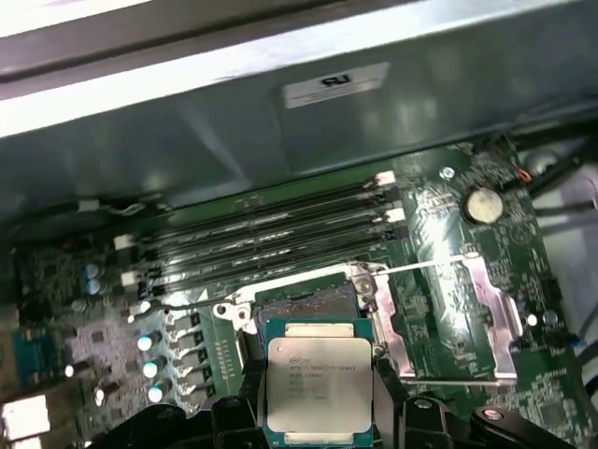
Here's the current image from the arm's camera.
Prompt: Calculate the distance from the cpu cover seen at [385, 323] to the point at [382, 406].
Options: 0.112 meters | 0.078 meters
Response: 0.078 meters

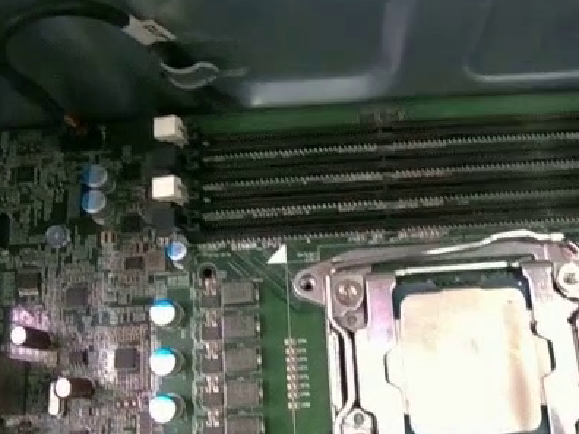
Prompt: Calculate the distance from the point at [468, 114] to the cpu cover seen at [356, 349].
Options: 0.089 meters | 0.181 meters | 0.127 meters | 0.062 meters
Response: 0.089 meters

